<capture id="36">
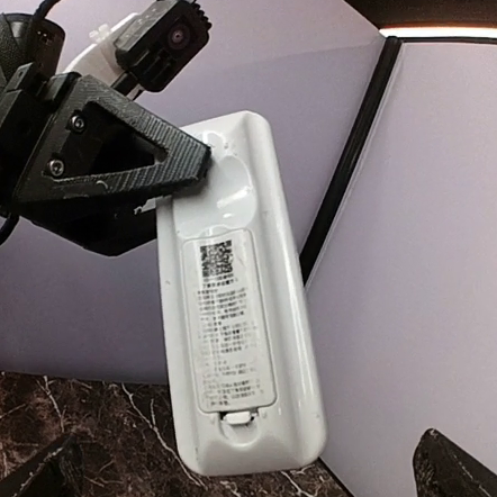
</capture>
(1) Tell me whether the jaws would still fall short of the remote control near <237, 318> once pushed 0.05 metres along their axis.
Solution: Nope.
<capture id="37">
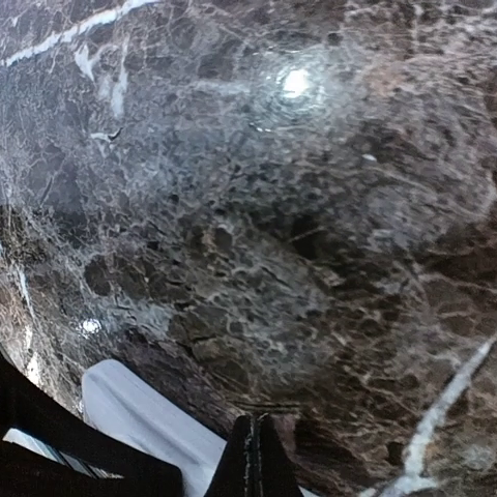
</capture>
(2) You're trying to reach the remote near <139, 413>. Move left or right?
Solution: Left.
